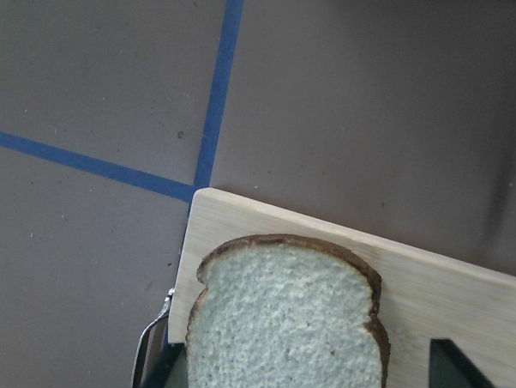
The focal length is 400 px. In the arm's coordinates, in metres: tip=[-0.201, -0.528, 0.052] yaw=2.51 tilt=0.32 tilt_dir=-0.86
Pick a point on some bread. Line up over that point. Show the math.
Bread: at (286, 335)
Spot straight below the gripper: (317, 330)
Gap right in the image ≈ -0.014 m
Gap up in the image ≈ -0.004 m
Image right, in the arm's axes = (cos(yaw), sin(yaw)) = (cos(2.51), sin(2.51)) = (-0.807, 0.590)
Image up, in the arm's axes = (-sin(yaw), cos(yaw)) = (-0.590, -0.807)
Move = gap right × image right + gap up × image up = -0.014 × (-0.807, 0.590) + (-0.004) × (-0.590, -0.807) = (0.014, -0.005) m
New position = tip + move = (-0.201, -0.528) + (0.014, -0.005) = (-0.187, -0.533) m
Length of the move = √(0.014² + (-0.005)²) = 0.015 m
Lined up already (within 0.02 m)? 0.015 < 0.02, so yes
